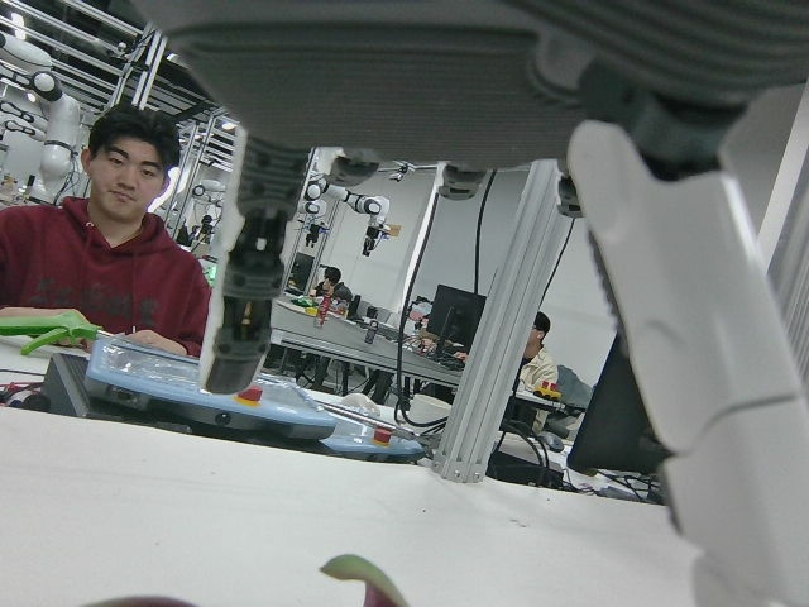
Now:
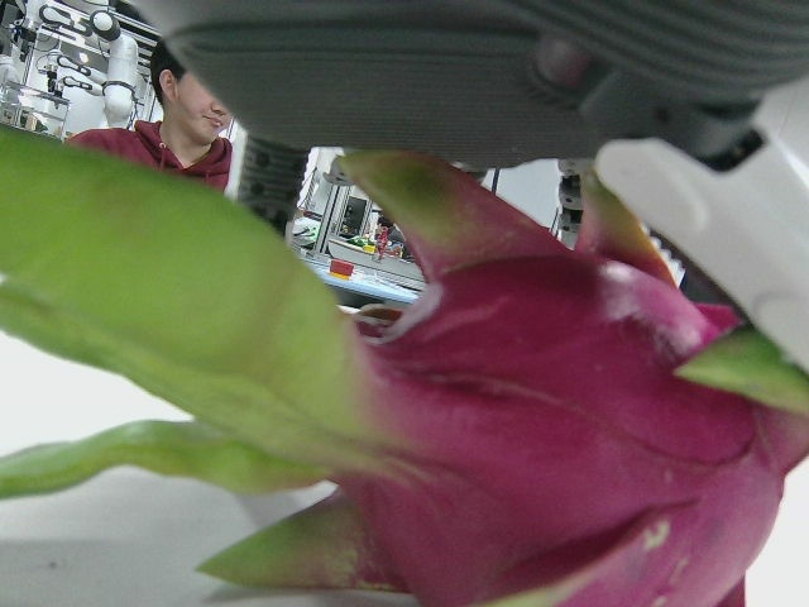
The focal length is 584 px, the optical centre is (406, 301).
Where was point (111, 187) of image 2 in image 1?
out of view
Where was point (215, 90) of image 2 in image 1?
on the gripper
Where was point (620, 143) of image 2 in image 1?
moved
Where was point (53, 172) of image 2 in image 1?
out of view
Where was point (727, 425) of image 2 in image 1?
out of view
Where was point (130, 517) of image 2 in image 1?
out of view
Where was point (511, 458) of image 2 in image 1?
out of view
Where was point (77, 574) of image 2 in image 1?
out of view
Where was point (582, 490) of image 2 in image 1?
out of view
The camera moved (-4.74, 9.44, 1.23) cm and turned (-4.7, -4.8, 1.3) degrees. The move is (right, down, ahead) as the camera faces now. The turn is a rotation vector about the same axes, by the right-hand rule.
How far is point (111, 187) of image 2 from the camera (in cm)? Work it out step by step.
In image 1: out of view, so can't triangulate
Estimated depth ≈ 7.6 cm
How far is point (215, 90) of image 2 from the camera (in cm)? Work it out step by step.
In image 1: it moves with the camera, so can't triangulate
Estimated depth ≈ 9.2 cm
